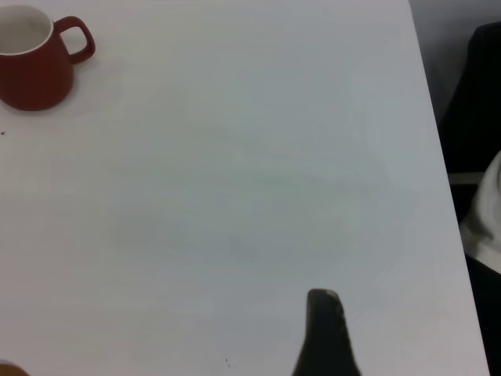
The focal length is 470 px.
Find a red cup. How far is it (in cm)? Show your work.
Location: (37, 63)
Edge pixels: (47, 15), (47, 107)
Apparent size = 107 - 15 = 92 px
Actual size: about 10.2 cm
Depth = focal length * actual size / apparent size = 470 * 10.2 / 92 = 52.1 cm
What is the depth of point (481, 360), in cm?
46.0
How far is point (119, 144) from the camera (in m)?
0.550
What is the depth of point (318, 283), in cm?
48.6
